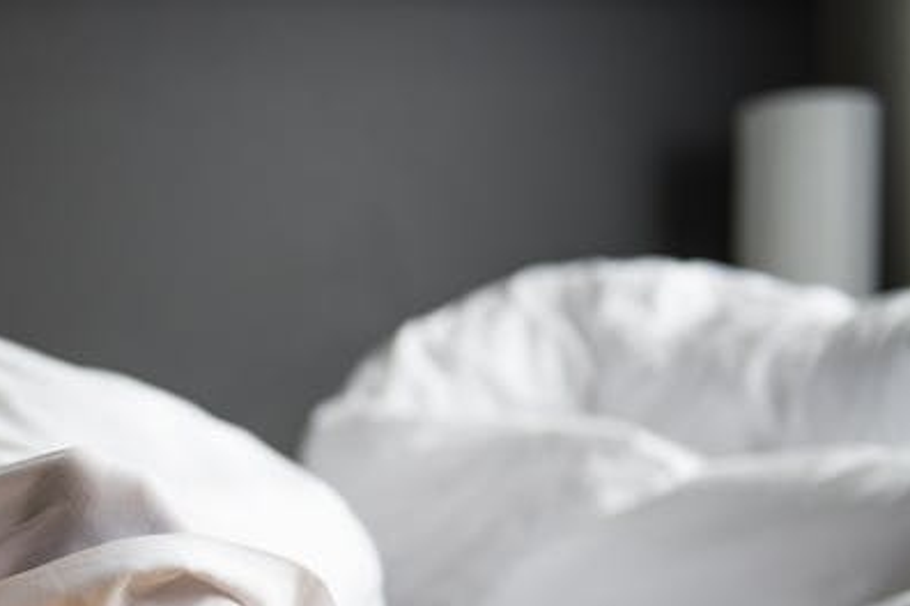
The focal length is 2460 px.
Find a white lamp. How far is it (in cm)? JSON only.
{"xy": [810, 187], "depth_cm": 241.3}
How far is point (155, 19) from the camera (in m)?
2.219
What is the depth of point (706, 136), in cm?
260.5
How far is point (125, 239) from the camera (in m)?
2.214
